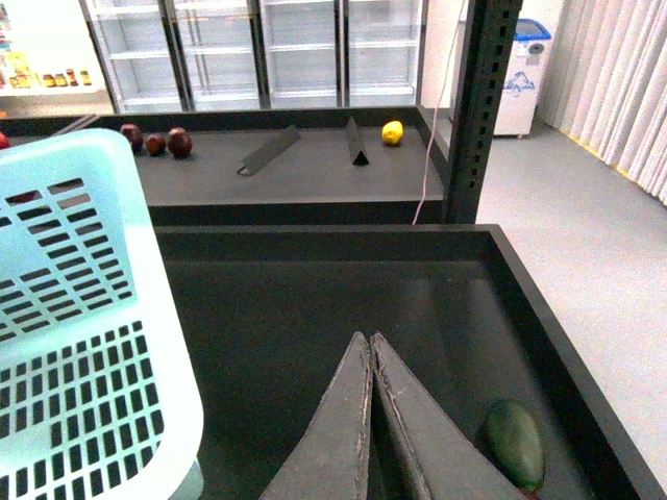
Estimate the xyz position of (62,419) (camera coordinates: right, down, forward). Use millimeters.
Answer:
(-241, 146, 365)

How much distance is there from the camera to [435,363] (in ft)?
2.00

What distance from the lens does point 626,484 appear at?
0.40 meters

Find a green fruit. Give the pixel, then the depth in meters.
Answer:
(513, 443), 0.452 meters

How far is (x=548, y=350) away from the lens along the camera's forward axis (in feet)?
1.82

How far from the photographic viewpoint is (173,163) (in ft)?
4.29

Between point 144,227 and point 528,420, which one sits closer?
point 144,227

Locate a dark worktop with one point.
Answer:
[293,302]

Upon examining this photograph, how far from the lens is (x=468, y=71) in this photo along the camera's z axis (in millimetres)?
678

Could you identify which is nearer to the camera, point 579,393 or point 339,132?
point 579,393

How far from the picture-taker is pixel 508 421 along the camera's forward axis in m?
0.47

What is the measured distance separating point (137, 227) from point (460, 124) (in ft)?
2.06

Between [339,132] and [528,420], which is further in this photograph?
[339,132]

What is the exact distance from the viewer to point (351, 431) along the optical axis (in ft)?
0.22

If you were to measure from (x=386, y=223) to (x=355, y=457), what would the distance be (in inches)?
34.44

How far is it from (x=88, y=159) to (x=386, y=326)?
0.49 metres

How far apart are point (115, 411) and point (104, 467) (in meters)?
0.05

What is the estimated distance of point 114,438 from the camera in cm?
35.2

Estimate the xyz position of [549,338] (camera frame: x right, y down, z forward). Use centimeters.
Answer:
(29.3, 11.3, 55.8)
